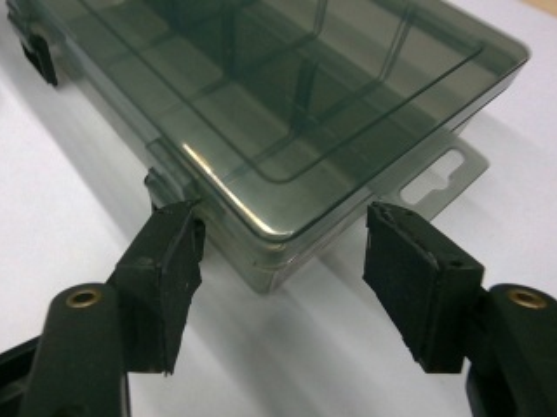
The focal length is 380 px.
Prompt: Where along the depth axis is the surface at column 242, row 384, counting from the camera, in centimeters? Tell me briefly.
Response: Measured from the camera, the surface at column 242, row 384 is 11.9 centimeters away.

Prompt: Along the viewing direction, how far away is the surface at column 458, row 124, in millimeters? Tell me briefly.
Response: The surface at column 458, row 124 appears at a camera distance of 142 millimeters.

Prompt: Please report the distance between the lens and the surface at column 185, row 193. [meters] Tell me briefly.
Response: The distance between the lens and the surface at column 185, row 193 is 0.097 meters.

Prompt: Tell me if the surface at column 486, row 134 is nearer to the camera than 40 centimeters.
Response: yes

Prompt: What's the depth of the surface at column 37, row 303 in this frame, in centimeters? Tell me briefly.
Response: The surface at column 37, row 303 is at a depth of 12.4 centimeters.

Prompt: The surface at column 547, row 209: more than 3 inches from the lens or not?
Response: yes

